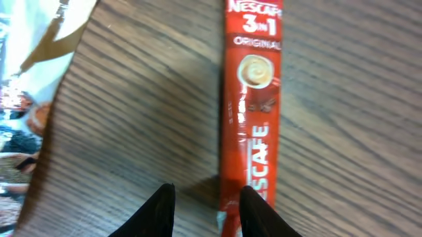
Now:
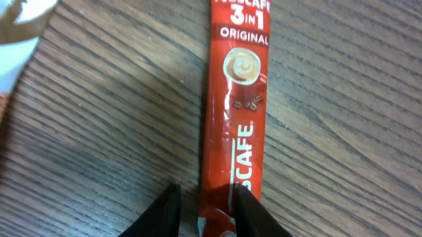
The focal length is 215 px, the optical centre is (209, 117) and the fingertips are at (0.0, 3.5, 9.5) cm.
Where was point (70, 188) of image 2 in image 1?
[104, 185]
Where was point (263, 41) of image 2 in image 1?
[275, 47]
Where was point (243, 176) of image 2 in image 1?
[259, 173]
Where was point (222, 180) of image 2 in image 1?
[239, 177]
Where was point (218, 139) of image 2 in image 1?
[235, 140]
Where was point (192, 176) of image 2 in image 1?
[212, 173]
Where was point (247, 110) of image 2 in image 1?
[261, 112]
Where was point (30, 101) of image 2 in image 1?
[67, 109]
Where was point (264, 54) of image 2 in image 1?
[277, 59]
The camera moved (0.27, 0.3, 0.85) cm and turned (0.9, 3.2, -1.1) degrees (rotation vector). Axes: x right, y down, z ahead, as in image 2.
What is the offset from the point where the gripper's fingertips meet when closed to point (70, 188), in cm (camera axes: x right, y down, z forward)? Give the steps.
In image 1: (104, 185)
Lens distortion: small
Without the rotation = (104, 185) rotated by (-0.9, -3.2, 1.1) degrees = (87, 189)
Disparity in x = 87 - 70 = 17 px
Pixels from centre = 87 - 209 = -122 px
Depth = (focal length * move right - pixels from centre * move ahead) / disparity = (215 * 0.27 - (-122) * 0.85) / 17 = (58.05 - (-103.7)) / 17 = 161.75 / 17 = 9.5 cm
Right of the camera = (x - centre x) * depth / focal length = (70 - 209) * 9.5 / 215 = -6.1 cm
Down from the camera = (y - centre y) * depth / focal length = (188 - 117) * 9.5 / 215 = 3.1 cm
Offset = (right, down, depth) - fingertips = (-6.1, 3.1, 9.5) - (0.0, 3.5, 9.5) = (-6.1, -0.4, 0.0) cm
Would the fingertips close on that exact spot? no
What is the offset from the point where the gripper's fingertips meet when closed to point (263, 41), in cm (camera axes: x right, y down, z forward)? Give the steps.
In image 1: (275, 47)
Lens distortion: small
Without the rotation = (275, 47) rotated by (-0.9, -3.2, 1.1) degrees = (263, 53)
Disparity in y = 53 - 41 = 12 px
Pixels from centre = 53 - 117 = -64 px
Depth = (focal length * move down - pixels from centre * move ahead) / disparity = (215 * 0.3 - (-64) * 0.85) / 12 = (64.5 - (-54.4)) / 12 = 118.9 / 12 = 9.9 cm
Right of the camera = (x - centre x) * depth / focal length = (263 - 209) * 9.9 / 215 = 2.5 cm
Down from the camera = (y - centre y) * depth / focal length = (41 - 117) * 9.9 / 215 = -3.5 cm
Offset = (right, down, depth) - fingertips = (2.5, -3.5, 9.9) - (0.0, 3.5, 9.5) = (2.5, -7.0, 0.4) cm
Would the fingertips close on that exact spot? no
